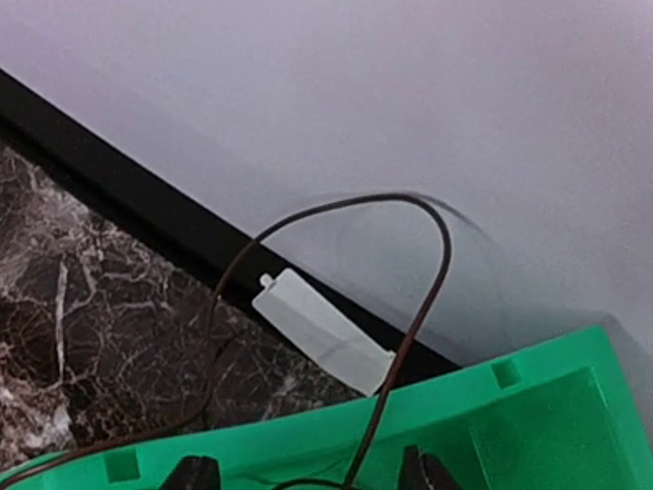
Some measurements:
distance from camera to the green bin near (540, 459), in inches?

about 6.3 inches

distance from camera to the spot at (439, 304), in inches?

about 8.1 inches

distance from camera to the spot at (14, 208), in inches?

about 8.1 inches

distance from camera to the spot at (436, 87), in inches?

about 5.3 inches

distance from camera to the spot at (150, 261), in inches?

about 8.2 inches

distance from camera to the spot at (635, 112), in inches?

about 4.4 inches

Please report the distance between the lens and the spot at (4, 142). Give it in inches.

about 8.6 inches

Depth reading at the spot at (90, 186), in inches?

about 9.1 inches

